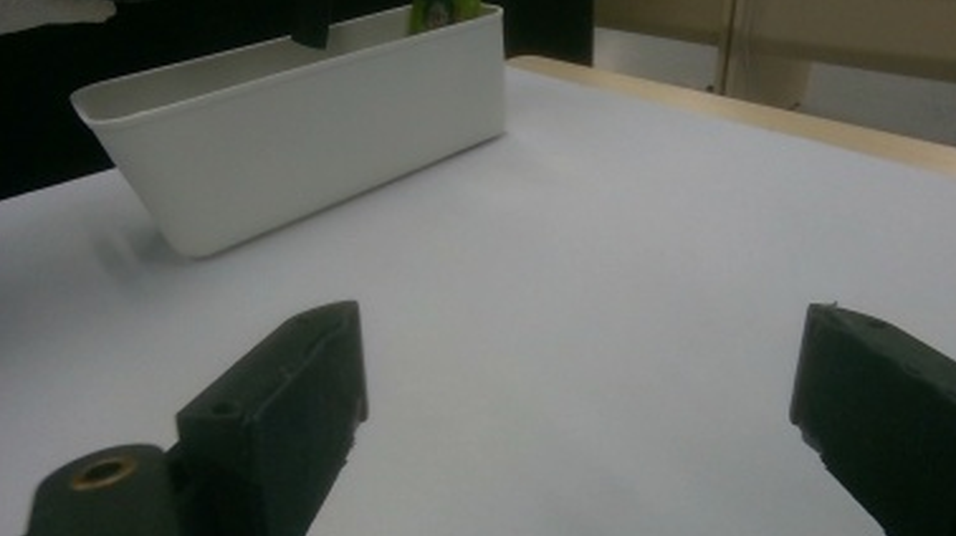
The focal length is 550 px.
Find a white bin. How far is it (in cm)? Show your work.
Position in the image: (307, 130)
Edge pixels: (124, 177), (502, 19)
Span in pixels = sqrt((502 - 124)^2 + (177 - 19)^2) = 410 px
True span ≈ 26.3 cm
Depth = focal length * true span / span in pixels = 550 * 26.3 / 410 = 35.3 cm
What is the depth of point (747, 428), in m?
0.214
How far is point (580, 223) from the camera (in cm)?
34.3
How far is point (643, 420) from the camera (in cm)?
22.2
